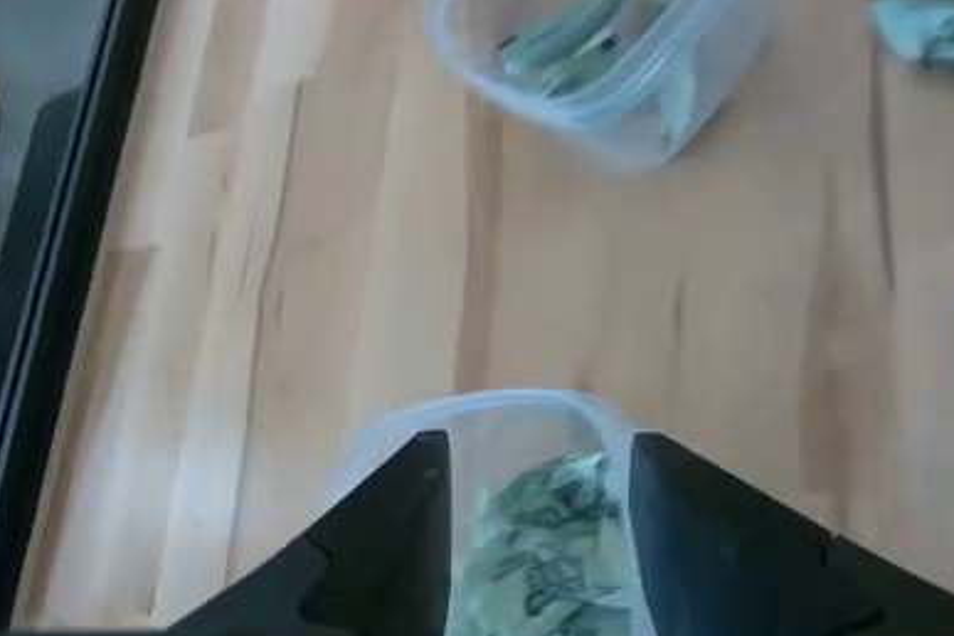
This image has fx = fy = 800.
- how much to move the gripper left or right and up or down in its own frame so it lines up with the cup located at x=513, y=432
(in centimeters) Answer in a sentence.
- To center the cup located at x=513, y=432 on the tool axis, the gripper moves 0.3 cm right and 5.9 cm down.
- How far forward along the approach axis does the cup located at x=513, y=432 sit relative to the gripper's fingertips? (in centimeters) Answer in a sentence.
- The approach depth from the fingertips to the cup located at x=513, y=432 is about 12.4 cm.
